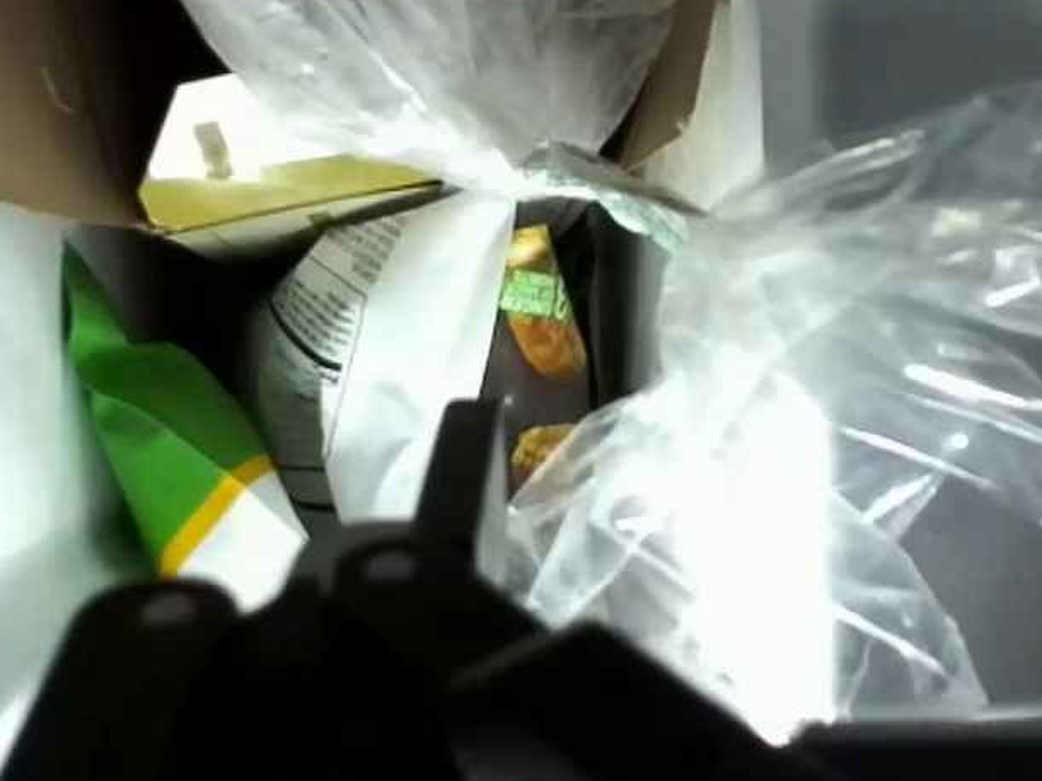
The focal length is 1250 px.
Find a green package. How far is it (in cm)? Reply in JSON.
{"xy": [181, 440], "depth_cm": 29.6}
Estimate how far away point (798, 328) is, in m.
0.21
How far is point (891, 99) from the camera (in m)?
0.21
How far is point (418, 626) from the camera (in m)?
0.11
